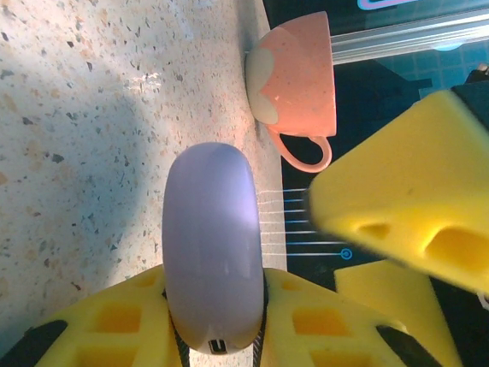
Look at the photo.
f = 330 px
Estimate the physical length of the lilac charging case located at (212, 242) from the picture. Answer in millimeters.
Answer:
44 millimetres
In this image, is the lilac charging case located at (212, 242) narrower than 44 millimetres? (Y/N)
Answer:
Y
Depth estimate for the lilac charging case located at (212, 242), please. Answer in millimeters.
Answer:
62 millimetres
